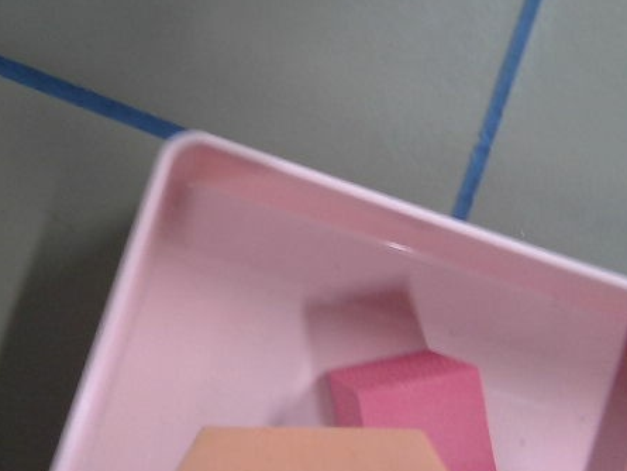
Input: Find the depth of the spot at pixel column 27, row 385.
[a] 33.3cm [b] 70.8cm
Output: [a]
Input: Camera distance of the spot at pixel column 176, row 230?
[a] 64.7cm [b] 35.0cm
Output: [b]
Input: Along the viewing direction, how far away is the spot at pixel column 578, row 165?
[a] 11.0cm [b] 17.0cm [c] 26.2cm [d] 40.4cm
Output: [d]
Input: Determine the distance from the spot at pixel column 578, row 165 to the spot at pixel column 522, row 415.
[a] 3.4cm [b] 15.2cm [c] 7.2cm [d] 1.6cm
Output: [b]
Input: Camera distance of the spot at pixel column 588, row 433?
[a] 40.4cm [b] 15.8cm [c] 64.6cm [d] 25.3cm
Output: [a]
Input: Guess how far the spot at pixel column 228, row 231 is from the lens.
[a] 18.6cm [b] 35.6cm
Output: [b]
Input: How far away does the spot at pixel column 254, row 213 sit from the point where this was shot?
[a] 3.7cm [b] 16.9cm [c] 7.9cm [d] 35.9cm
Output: [d]
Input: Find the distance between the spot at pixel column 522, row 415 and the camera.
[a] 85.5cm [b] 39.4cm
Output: [b]
